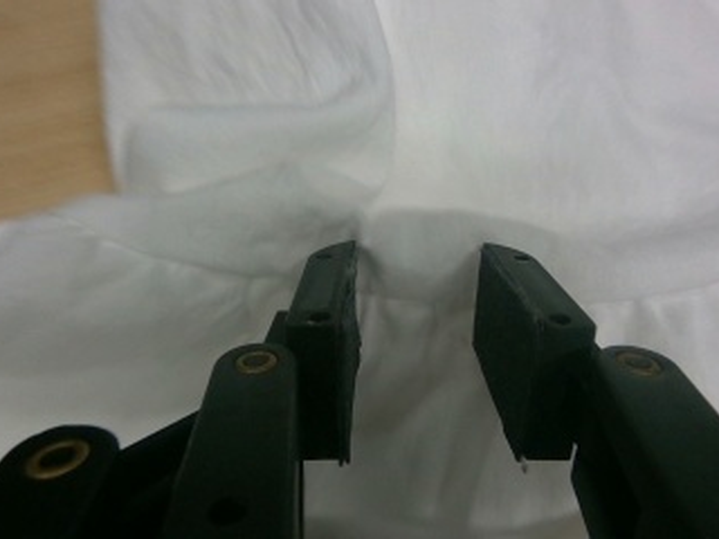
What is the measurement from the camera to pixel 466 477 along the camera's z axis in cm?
9.7

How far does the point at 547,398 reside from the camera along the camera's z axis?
0.252 ft

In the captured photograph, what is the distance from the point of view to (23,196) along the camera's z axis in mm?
144

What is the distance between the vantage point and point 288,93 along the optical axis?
0.15 m

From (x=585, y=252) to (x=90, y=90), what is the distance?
0.518 ft

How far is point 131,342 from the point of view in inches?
4.40

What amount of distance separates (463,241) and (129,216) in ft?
0.28

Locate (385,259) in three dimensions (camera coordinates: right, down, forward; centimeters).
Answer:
(0.6, -0.2, 11.8)

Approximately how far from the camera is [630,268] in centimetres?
12.5

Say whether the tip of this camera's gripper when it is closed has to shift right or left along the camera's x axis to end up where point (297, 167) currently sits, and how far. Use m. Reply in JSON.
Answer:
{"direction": "left", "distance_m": 0.030}

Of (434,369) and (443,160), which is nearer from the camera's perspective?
(434,369)

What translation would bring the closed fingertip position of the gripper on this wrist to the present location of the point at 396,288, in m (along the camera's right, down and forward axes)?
(-0.004, -0.003, 0.006)

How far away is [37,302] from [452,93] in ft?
0.42

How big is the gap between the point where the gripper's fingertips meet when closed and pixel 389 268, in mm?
11

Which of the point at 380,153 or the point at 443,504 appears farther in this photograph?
the point at 380,153

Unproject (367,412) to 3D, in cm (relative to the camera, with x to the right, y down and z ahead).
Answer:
(0.2, 3.0, 10.3)

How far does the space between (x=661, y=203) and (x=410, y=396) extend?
3.63 inches

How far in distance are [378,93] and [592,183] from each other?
0.223 feet

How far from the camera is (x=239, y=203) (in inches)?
4.87

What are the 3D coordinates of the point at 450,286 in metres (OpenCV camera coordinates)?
(0.022, 0.004, 0.118)

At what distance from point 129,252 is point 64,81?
0.258 ft

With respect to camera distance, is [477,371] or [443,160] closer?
[477,371]

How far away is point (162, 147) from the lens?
0.452ft

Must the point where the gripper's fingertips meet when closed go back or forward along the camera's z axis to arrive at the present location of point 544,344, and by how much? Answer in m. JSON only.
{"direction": "back", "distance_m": 0.039}

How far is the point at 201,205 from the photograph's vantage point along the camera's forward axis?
0.408ft
